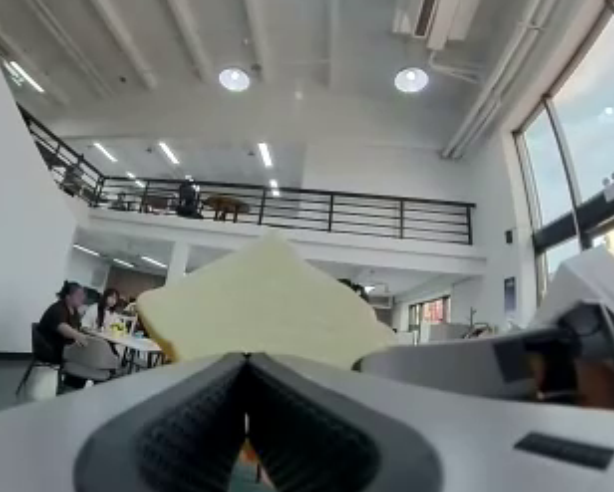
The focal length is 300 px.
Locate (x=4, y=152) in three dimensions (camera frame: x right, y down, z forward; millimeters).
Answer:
(-3081, -914, 2027)

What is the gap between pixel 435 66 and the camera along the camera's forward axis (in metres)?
4.18

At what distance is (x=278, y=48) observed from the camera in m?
5.17

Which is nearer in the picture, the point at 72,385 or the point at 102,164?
the point at 72,385

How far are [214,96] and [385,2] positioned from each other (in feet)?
13.38

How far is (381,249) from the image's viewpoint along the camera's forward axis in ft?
16.63

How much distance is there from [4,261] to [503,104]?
23.500 feet

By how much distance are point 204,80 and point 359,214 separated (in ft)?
15.03

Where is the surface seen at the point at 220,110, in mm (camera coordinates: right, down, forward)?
(-1849, -3023, 6040)

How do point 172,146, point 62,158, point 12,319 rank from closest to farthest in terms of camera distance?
point 12,319
point 62,158
point 172,146

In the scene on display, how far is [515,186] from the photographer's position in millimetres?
4228

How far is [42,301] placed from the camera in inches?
117.15

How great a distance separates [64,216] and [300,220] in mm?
3950

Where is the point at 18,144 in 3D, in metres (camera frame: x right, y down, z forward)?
(-3.078, -1.054, 2.193)

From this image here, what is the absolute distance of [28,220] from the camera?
2.56 m

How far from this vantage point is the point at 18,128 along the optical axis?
2.15 meters

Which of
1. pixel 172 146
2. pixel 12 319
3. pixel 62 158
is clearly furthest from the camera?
pixel 172 146

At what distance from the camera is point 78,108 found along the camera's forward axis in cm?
617.0

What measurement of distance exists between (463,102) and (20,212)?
7.64 meters

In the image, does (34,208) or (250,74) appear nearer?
(34,208)

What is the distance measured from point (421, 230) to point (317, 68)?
12.426ft

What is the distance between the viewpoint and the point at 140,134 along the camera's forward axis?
6013mm
